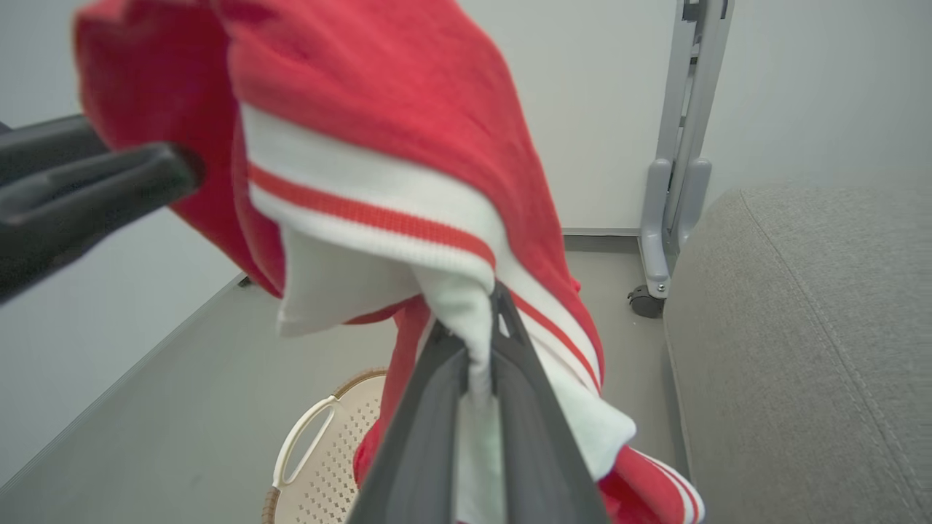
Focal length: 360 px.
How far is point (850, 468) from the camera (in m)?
0.182
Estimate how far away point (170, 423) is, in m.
0.657
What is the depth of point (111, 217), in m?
0.071
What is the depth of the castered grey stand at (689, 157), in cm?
62.0
